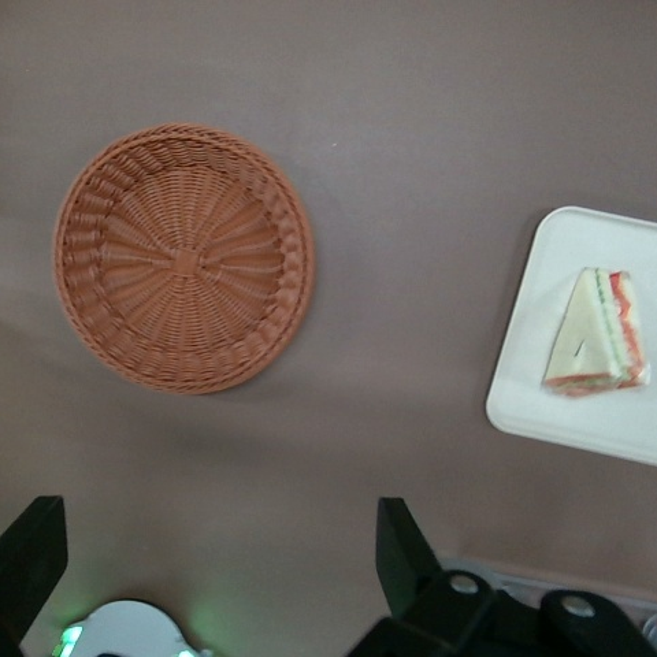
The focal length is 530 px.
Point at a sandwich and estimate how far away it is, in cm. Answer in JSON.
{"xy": [598, 334], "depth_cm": 54.7}
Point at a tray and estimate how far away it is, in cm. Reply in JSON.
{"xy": [563, 397], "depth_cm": 62.0}
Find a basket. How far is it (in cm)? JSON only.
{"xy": [184, 258], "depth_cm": 62.3}
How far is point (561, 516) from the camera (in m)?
0.646
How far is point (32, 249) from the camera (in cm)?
64.9
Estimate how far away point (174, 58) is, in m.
0.596
